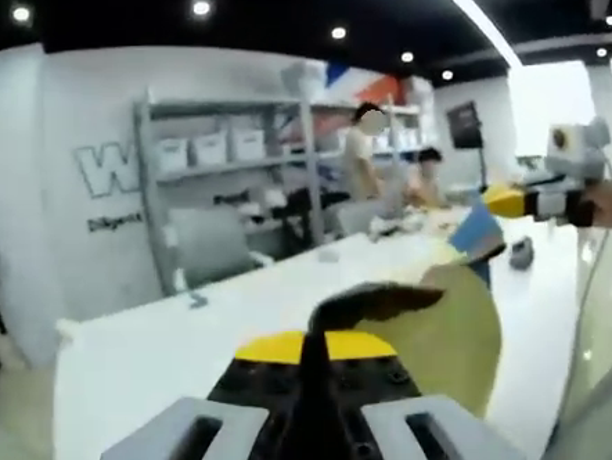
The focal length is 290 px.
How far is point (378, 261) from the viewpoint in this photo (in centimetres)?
131.2

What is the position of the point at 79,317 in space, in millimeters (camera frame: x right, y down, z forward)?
(-2010, 851, 1985)

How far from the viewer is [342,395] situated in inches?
2.85

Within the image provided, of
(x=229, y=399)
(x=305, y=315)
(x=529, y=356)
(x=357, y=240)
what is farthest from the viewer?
(x=357, y=240)

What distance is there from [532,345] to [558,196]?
1.578ft

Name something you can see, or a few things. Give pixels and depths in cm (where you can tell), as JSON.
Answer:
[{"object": "white table", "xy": [177, 351], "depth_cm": 78.6}, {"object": "yellow garment", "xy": [461, 337]}]

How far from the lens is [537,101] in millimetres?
3041

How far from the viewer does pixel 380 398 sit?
70 millimetres

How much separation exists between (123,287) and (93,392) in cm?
201.9

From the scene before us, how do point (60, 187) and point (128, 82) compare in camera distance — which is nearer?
point (60, 187)

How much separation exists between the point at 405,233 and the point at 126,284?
91.31 inches

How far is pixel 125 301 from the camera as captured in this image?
2271mm

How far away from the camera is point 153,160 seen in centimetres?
205.0

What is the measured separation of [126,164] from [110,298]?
3.973ft

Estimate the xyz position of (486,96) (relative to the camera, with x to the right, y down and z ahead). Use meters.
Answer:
(2.981, -2.109, 3.808)

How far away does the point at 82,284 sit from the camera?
79.22 inches

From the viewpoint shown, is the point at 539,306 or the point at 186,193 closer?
the point at 539,306

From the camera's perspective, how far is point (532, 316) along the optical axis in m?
0.59
